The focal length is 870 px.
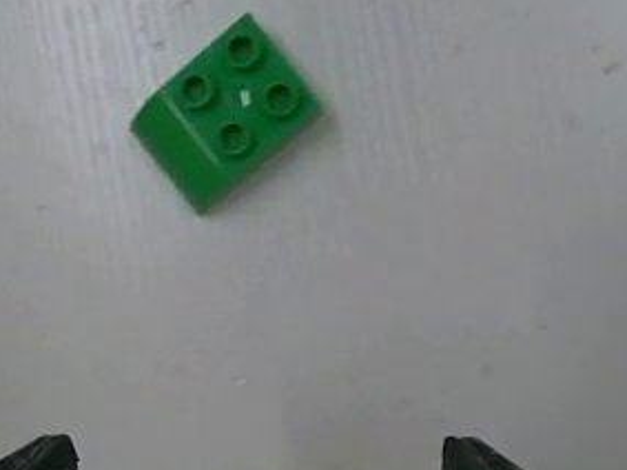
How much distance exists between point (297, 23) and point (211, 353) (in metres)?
0.10

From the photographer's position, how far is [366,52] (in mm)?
259

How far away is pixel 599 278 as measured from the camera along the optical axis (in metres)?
0.26

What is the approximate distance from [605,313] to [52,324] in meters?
0.17

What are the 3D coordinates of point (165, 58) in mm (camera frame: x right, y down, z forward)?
(-44, -51, 261)

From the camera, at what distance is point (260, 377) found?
0.857ft

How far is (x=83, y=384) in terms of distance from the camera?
0.26 metres

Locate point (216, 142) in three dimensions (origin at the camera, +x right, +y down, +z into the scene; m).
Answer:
(-0.027, -0.024, 0.241)

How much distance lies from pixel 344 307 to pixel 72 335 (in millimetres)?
84

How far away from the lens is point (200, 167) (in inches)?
9.68

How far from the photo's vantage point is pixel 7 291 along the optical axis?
0.26 meters

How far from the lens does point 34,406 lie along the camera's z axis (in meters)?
0.27

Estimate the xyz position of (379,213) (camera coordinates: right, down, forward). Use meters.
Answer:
(0.019, -0.006, 0.259)

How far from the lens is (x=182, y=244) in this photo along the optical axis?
26.2cm

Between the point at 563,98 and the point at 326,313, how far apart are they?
9.2cm

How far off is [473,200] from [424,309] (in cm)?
3.5

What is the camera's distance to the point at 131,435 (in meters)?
0.26

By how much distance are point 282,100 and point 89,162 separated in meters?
0.06
